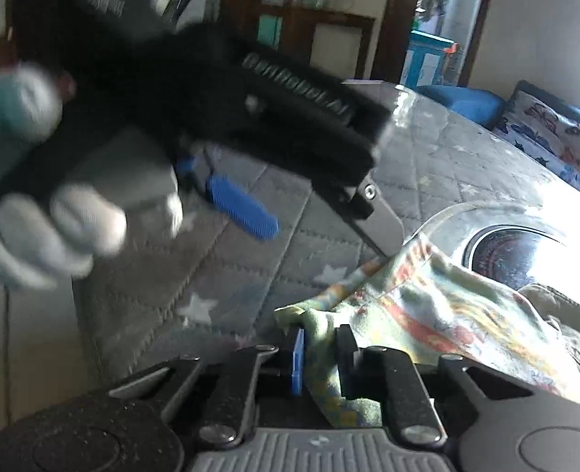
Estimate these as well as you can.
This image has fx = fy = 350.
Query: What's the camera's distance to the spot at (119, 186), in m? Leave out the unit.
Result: 0.111
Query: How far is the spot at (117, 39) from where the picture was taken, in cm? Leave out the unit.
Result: 8.6
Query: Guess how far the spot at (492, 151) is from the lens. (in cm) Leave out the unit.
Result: 55.7
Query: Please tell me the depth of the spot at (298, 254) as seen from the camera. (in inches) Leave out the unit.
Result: 11.5
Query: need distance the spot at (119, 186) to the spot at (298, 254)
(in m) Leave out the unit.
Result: 0.195
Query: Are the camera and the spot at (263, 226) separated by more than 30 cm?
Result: no
